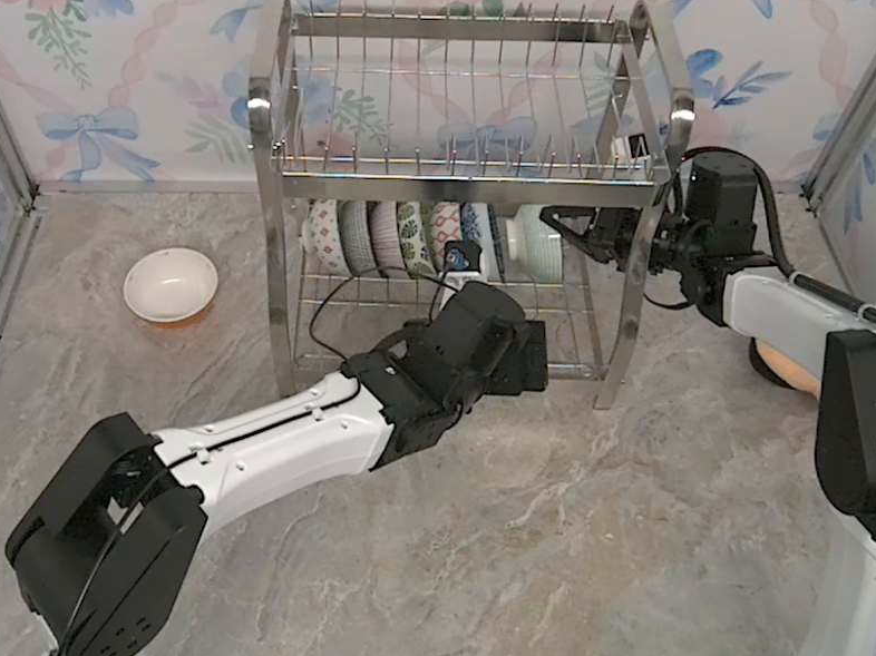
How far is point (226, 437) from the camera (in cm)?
52.3
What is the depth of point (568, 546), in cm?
89.4
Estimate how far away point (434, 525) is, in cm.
90.9
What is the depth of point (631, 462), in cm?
95.8
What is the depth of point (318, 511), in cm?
91.9
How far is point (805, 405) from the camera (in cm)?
99.3
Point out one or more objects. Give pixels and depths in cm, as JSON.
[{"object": "white orange bowl", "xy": [176, 289], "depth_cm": 108.4}, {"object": "green white patterned bowl", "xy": [325, 254], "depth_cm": 102.5}, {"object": "pink purple glass bowl", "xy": [388, 256], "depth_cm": 102.5}, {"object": "green leaf pattern bowl", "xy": [411, 227], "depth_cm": 101.9}, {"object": "dark blue flower bowl", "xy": [358, 238], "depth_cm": 102.2}]
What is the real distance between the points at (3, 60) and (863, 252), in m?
1.220
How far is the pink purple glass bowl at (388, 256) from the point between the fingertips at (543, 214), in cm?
19.6
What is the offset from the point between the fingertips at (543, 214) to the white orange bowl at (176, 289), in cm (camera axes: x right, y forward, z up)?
-45.1, 13.3, -8.8
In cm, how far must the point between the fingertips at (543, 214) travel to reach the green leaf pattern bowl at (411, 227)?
16.3
